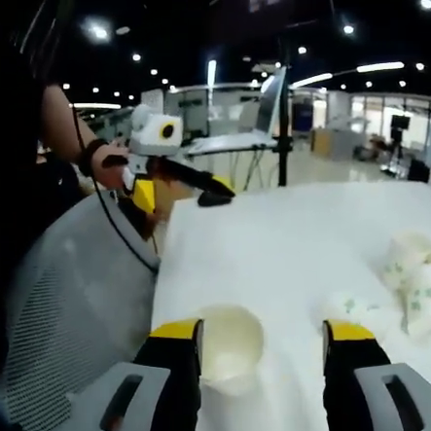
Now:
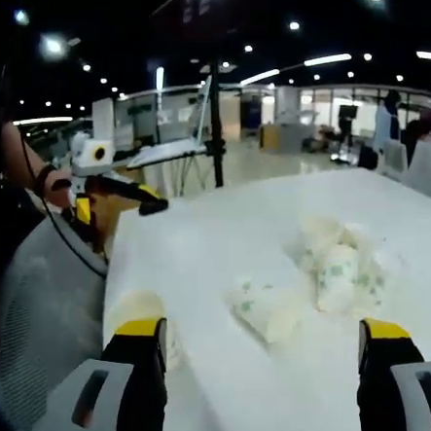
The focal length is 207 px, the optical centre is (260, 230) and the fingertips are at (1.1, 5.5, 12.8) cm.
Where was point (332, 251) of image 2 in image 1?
[424, 271]
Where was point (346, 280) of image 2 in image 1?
out of view
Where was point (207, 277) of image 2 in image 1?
[287, 286]
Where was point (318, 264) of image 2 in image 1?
[407, 283]
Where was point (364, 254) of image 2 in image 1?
out of view
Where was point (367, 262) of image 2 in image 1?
out of view
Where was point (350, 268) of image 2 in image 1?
out of view
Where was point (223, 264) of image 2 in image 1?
[303, 272]
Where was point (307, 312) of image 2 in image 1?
[396, 335]
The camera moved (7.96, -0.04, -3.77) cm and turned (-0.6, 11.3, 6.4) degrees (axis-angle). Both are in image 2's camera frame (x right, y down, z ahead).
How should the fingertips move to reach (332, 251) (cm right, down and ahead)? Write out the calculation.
Same point in image 1: (424, 271)
Lens distortion: too large to triangulate
Depth ≈ 29.8 cm
Right of the camera ≈ 10.8 cm
Down from the camera ≈ 3.1 cm
Offset = (right, down, depth) − fingertips = (10.8, 3.1, 29.8) − (1.1, 5.5, 12.8) = (9.7, -2.4, 17.0) cm
If I closed now, would that point be between the fingertips? no
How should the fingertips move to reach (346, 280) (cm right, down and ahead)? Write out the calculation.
Same point in image 1: out of view, so can't triangulate
Depth ≈ 25.5 cm
Right of the camera ≈ 11.6 cm
Down from the camera ≈ 6.7 cm
Offset = (right, down, depth) − fingertips = (11.6, 6.7, 25.5) − (1.1, 5.5, 12.8) = (10.5, 1.2, 12.7) cm
If I closed now, would that point be between the fingertips? no
